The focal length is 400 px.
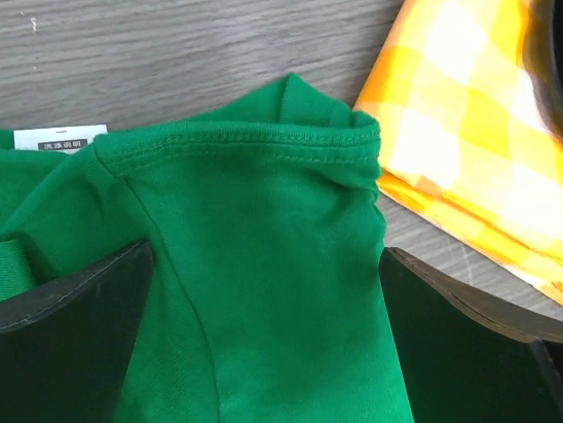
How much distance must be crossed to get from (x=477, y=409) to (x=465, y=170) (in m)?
0.102

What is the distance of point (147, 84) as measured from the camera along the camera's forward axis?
0.494ft

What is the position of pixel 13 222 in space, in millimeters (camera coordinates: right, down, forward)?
(-87, 4, 128)

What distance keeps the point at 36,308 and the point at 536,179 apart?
0.185 metres

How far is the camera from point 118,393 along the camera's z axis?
120mm

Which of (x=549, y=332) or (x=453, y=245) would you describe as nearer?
(x=549, y=332)

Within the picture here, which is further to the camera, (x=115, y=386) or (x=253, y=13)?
(x=253, y=13)

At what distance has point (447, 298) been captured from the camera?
9.4 centimetres

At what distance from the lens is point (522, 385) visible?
6.7 centimetres

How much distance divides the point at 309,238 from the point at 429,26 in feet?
0.318

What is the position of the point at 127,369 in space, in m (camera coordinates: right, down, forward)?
(-0.054, 0.056, 0.140)

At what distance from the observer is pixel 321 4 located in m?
0.170

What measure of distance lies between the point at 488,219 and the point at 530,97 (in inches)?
2.37

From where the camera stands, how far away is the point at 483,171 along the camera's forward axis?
6.40 inches

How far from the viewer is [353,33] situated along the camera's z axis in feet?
0.573

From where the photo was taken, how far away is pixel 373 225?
0.160 metres

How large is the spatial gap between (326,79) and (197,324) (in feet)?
0.368

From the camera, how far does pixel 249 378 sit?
0.153 metres

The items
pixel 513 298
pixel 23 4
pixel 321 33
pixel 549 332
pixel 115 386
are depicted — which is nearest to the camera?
pixel 549 332

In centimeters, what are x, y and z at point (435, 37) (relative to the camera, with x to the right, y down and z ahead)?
(6.1, -6.9, 16.0)

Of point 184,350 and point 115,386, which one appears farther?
point 184,350

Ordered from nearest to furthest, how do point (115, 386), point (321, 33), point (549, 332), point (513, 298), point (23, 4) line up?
1. point (549, 332)
2. point (115, 386)
3. point (23, 4)
4. point (321, 33)
5. point (513, 298)

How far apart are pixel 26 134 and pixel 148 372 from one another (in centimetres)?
9.5
